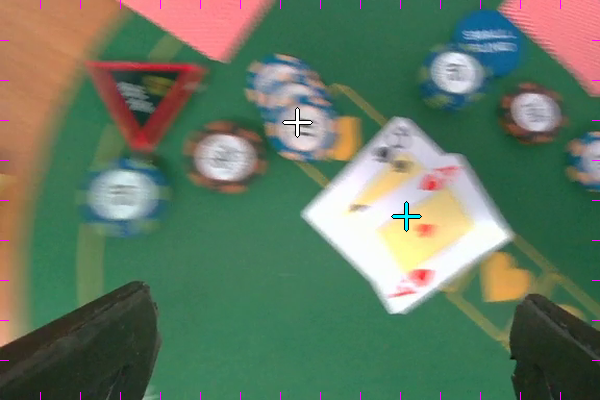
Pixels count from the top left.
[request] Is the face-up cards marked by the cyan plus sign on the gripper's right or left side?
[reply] right
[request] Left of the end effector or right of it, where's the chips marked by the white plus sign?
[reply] left
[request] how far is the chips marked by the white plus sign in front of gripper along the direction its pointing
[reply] ~15.9 centimetres
